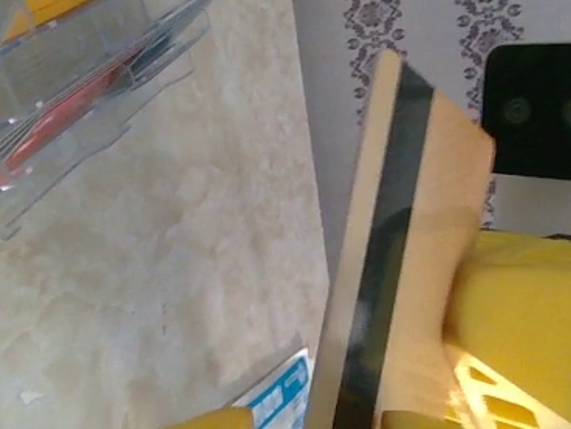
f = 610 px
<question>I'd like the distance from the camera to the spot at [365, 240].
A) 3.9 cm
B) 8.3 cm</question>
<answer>B)</answer>
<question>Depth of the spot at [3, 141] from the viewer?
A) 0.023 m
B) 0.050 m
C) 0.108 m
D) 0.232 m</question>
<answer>D)</answer>
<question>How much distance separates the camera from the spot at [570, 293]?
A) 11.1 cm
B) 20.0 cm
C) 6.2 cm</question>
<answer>A)</answer>
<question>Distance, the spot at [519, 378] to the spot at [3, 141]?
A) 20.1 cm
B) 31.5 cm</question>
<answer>A)</answer>
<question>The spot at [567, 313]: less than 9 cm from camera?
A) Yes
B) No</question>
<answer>B)</answer>
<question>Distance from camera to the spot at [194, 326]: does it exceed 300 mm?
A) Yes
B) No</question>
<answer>A)</answer>
